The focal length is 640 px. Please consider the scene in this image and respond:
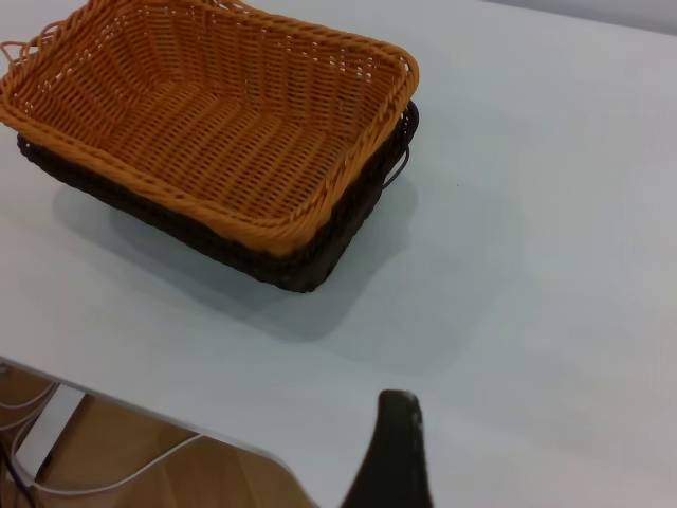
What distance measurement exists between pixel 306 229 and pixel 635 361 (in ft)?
0.86

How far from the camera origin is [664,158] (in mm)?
577

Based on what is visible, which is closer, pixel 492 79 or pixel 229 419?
pixel 229 419

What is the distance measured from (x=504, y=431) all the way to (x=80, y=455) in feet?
3.71

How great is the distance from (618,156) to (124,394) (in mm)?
466

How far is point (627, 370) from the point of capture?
47.3cm

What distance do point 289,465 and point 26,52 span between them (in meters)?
0.40

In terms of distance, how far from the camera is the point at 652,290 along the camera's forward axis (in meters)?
0.51

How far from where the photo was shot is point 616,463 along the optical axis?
438mm

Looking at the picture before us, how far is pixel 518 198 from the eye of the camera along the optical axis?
0.56 m

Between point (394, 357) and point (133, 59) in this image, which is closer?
point (394, 357)

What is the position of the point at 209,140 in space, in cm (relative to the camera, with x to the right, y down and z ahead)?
(-11.3, -11.1, 59.5)

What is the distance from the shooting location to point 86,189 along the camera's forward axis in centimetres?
51.6

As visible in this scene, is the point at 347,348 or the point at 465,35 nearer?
the point at 347,348

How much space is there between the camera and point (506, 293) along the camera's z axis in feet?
1.68

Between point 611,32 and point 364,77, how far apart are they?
0.31m

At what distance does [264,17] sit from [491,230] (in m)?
0.26

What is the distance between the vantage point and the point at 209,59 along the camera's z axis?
0.61m

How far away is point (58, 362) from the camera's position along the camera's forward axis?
50.5 centimetres

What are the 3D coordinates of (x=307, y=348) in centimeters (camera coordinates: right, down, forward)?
(-2.0, 6.9, 49.8)

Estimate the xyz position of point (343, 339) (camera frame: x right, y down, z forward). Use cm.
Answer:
(0.8, 6.2, 50.0)
